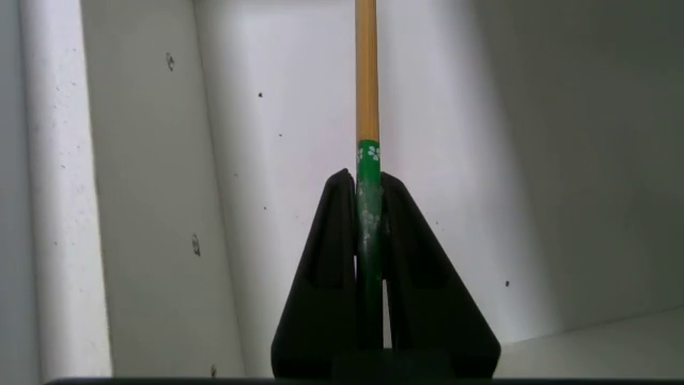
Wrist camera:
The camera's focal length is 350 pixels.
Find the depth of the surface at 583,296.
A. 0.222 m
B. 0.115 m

A

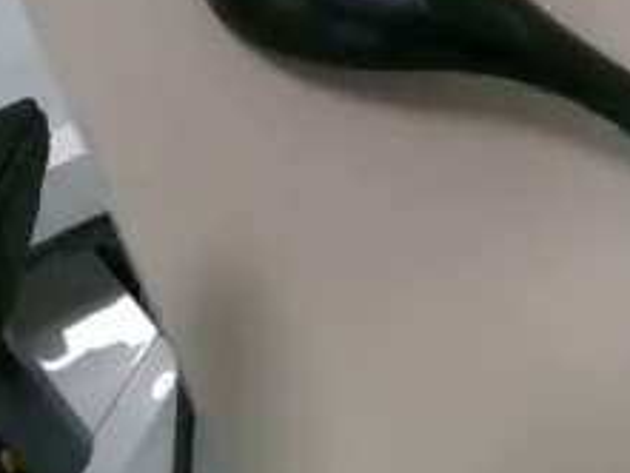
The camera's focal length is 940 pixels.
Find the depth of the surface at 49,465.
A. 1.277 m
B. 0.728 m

B

